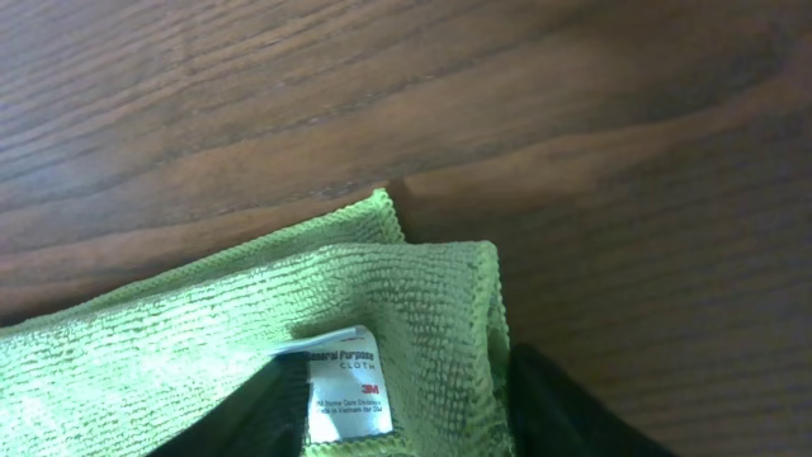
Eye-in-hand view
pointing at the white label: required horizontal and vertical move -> 0.5 in to the left / 0.3 in down
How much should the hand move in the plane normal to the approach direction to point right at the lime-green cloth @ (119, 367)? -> 3.4 in to the left / 0.8 in down
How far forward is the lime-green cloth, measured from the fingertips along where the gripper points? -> 0.9 in
